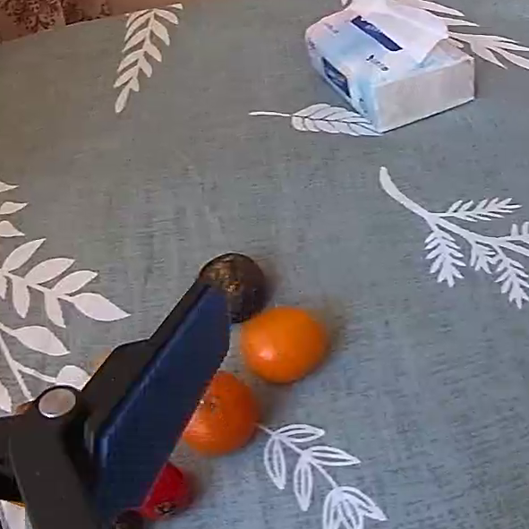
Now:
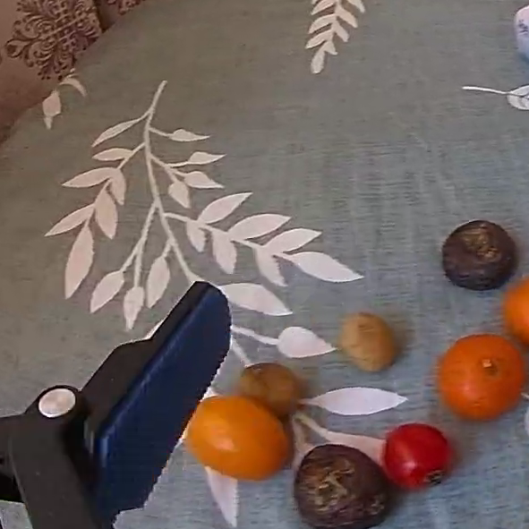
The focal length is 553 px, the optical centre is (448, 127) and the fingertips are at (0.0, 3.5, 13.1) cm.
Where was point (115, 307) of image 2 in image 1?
out of view
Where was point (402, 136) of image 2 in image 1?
[180, 171]
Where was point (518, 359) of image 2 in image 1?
[246, 394]
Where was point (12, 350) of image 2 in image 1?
out of view
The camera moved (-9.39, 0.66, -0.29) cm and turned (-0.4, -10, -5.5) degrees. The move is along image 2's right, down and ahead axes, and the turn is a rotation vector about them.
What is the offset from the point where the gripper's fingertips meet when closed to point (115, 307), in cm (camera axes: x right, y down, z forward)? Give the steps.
In image 1: out of view, so can't triangulate
Depth ≈ 25.5 cm
Right of the camera ≈ -18.6 cm
Down from the camera ≈ 10.0 cm
Offset = (right, down, depth) - fingertips = (-18.6, 10.0, 25.5) - (0.0, 3.5, 13.1) = (-18.6, 6.5, 12.4) cm
If I closed now, would that point be between the fingertips? no
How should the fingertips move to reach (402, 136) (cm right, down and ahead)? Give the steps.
In image 1: (180, 171)
Lens distortion: too large to triangulate
Depth ≈ 39.2 cm
Right of the camera = (x - centre x) * depth / focal length = (402 - 448) * 39.2 / 553 = -3.3 cm
Down from the camera = (y - centre y) * depth / focal length = (136 - 127) * 39.2 / 553 = 0.6 cm
Offset = (right, down, depth) - fingertips = (-3.3, 0.6, 39.2) - (0.0, 3.5, 13.1) = (-3.3, -2.9, 26.1) cm
If I closed now, would that point be between the fingertips? no
